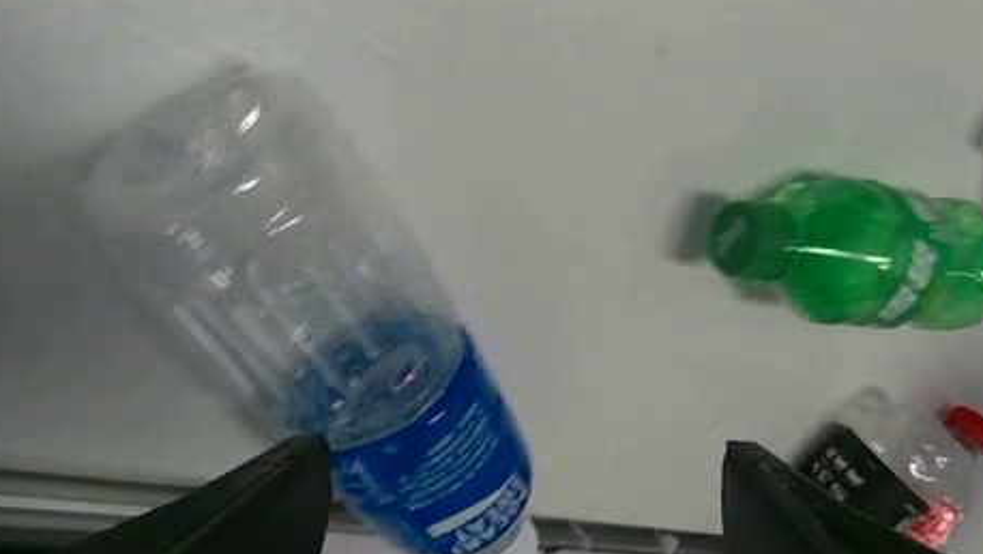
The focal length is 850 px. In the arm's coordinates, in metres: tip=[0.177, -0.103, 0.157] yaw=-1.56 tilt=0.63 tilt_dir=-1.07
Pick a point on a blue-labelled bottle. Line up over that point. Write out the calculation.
Blue-labelled bottle: pixel (252, 232)
Where the gripper would land: (278, 185)
Error right in the image ~ -0.010 m
Error up in the image ~ -0.013 m
Image right, in the arm's axes = (cos(yaw), sin(yaw)) = (cos(-1.56), sin(-1.56)) = (0.011, -1.000)
Image up, in the arm's axes = (-sin(yaw), cos(yaw)) = (1.000, 0.011)
Move = error right * image right + error up * image up = -0.010 * (0.011, -1.000) + (-0.013) * (1.000, 0.011) = (-0.013, 0.010) m
Goal = tip + move = (0.177, -0.103) + (-0.013, 0.010) = (0.164, -0.093) m
Distance to move = sqrt((-0.013)**2 + 0.010**2) = 0.016 m
Lined up to begin with (within 0.02 m)? 0.016 < 0.02, so yes
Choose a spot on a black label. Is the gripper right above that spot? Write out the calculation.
Black label: pixel (842, 464)
Where the gripper would land: (278, 185)
Error right in the image ~ 0.262 m
Error up in the image ~ -0.212 m
Image right, in the arm's axes = (cos(yaw), sin(yaw)) = (cos(-1.56), sin(-1.56)) = (0.011, -1.000)
Image up, in the arm's axes = (-sin(yaw), cos(yaw)) = (1.000, 0.011)
Move = error right * image right + error up * image up = 0.262 * (0.011, -1.000) + (-0.212) * (1.000, 0.011) = (-0.209, -0.264) m
Goal = tip + move = (0.177, -0.103) + (-0.209, -0.264) = (-0.032, -0.367) m
Distance to move = sqrt((-0.209)**2 + (-0.264)**2) = 0.337 m
Lined up (within 0.02 m)? 0.337 >= 0.02, so no
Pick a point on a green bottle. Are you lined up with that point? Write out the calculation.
Green bottle: pixel (866, 254)
Where the gripper would land: (278, 185)
Error right in the image ~ 0.205 m
Error up in the image ~ -0.056 m
Image right, in the arm's axes = (cos(yaw), sin(yaw)) = (cos(-1.56), sin(-1.56)) = (0.011, -1.000)
Image up, in the arm's axes = (-sin(yaw), cos(yaw)) = (1.000, 0.011)
Move = error right * image right + error up * image up = 0.205 * (0.011, -1.000) + (-0.056) * (1.000, 0.011) = (-0.054, -0.206) m
Goal = tip + move = (0.177, -0.103) + (-0.054, -0.206) = (0.123, -0.309) m
Distance to move = sqrt((-0.054)**2 + (-0.206)**2) = 0.213 m
Lined up (within 0.02 m)? 0.213 >= 0.02, so no
